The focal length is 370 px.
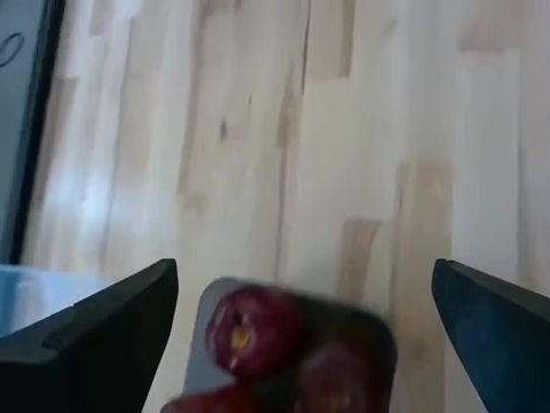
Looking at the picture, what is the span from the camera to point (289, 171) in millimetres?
347

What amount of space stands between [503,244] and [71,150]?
477mm

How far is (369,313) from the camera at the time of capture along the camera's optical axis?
0.300m

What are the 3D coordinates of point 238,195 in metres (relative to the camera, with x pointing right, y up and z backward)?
(-0.035, 0.011, -0.364)

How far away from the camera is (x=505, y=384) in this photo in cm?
7.8

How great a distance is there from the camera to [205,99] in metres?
0.397

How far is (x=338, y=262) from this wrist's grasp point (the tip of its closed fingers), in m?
0.214

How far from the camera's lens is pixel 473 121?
29.2 cm

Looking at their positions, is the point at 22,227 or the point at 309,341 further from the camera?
the point at 22,227

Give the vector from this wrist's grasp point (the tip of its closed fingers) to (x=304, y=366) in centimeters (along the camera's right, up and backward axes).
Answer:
(0.9, -8.4, -13.1)

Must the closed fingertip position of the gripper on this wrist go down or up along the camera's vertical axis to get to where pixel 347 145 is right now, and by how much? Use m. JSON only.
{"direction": "up", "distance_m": 0.074}

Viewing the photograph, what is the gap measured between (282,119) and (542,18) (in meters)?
0.220

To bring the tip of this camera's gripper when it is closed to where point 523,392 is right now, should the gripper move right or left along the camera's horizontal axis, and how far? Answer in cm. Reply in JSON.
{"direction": "right", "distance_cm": 4.0}

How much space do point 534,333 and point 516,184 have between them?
24.6cm

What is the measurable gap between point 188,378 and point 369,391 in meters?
0.127

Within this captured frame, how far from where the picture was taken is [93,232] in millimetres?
430

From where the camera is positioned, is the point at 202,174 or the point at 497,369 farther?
the point at 202,174

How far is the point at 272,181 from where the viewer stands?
352mm

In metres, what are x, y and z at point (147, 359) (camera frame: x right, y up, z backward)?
(-0.030, -0.036, -0.086)

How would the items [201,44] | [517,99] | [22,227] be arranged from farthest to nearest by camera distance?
1. [22,227]
2. [201,44]
3. [517,99]

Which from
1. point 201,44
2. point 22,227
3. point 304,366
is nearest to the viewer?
point 304,366

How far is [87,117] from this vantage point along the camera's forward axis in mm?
463

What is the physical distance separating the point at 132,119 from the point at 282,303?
29.8cm

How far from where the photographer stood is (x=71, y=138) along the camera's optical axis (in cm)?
46.8

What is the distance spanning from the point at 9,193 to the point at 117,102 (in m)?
0.191

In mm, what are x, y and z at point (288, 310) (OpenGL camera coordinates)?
(9, -72, -258)

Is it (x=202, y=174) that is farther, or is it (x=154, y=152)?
(x=154, y=152)
